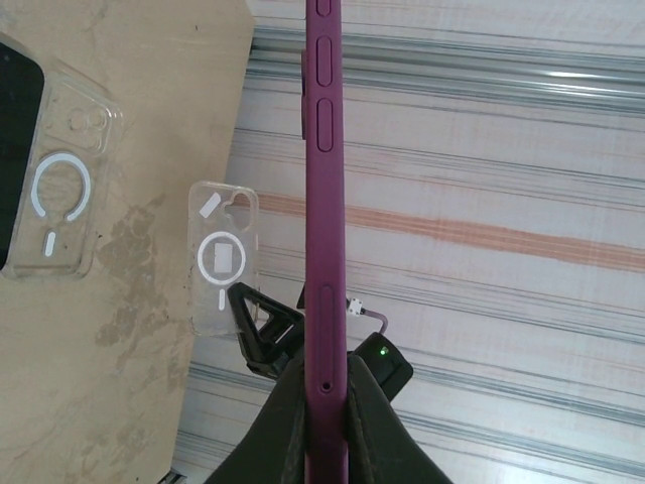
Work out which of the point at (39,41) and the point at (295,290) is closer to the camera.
point at (39,41)
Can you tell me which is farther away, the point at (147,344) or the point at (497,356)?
point at (497,356)
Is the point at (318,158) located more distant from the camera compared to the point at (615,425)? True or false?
False.
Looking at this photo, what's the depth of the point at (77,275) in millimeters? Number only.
341
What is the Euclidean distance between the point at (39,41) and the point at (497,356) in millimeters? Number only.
652
